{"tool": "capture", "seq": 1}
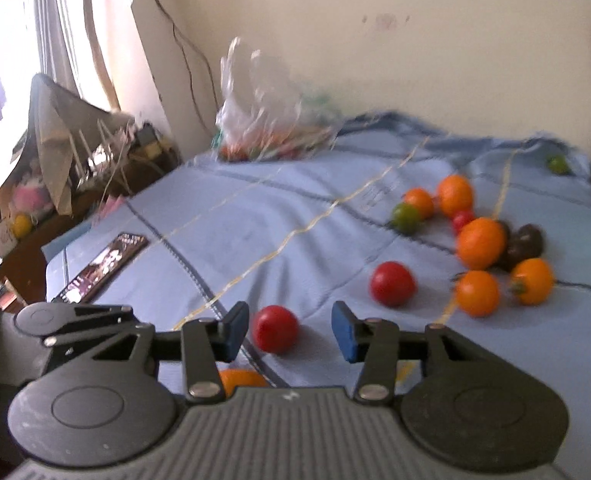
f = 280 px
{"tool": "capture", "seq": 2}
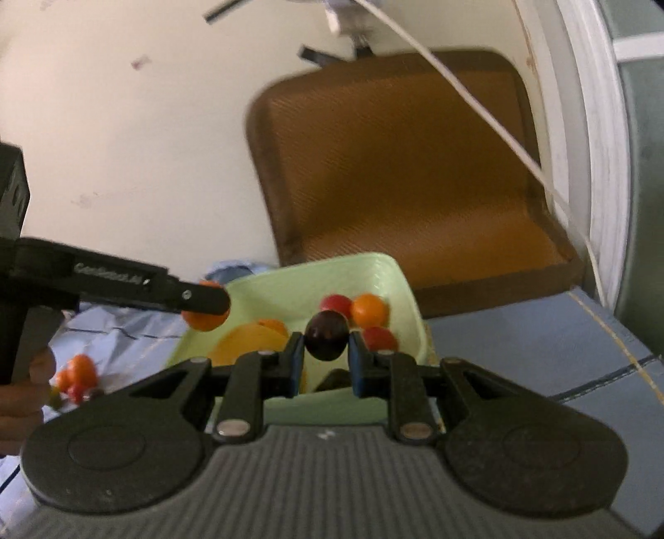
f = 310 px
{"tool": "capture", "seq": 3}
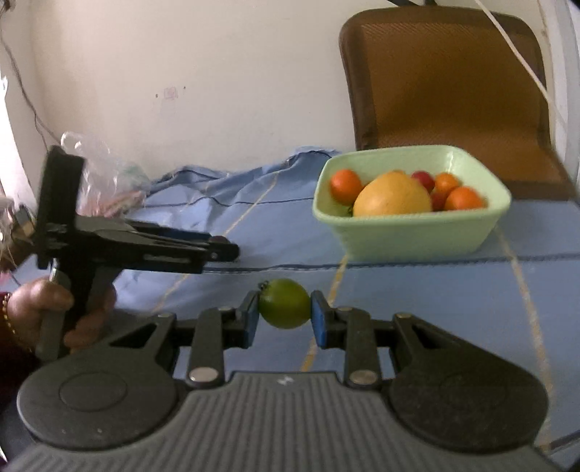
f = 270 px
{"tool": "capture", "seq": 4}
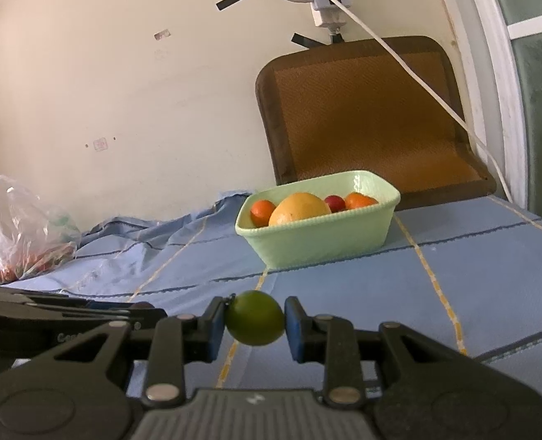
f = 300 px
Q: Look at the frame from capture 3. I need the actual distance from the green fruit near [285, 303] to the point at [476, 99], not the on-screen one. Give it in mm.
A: 429
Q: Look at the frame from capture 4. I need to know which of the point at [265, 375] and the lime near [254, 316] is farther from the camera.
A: point at [265, 375]
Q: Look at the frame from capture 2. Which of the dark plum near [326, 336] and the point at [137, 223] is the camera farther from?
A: point at [137, 223]
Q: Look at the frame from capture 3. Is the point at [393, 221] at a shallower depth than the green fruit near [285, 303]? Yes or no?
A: No.
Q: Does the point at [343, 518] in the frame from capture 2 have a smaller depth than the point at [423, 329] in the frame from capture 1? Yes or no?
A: Yes.
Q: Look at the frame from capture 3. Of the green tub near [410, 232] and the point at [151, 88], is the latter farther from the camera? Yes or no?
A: Yes.
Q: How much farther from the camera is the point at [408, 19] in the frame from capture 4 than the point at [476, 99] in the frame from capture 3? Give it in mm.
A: 143
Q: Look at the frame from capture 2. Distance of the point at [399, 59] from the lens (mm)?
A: 300
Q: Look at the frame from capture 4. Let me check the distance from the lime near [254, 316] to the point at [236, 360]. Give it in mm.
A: 91
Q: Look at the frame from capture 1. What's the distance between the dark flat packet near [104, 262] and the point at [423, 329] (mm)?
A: 380
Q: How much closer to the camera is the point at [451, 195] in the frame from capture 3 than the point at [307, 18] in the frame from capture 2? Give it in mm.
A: 100
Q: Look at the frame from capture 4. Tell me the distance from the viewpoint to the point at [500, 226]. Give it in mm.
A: 275
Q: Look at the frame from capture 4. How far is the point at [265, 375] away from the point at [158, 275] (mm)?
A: 242
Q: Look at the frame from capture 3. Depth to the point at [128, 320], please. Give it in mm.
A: 221
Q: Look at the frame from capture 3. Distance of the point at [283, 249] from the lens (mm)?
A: 272
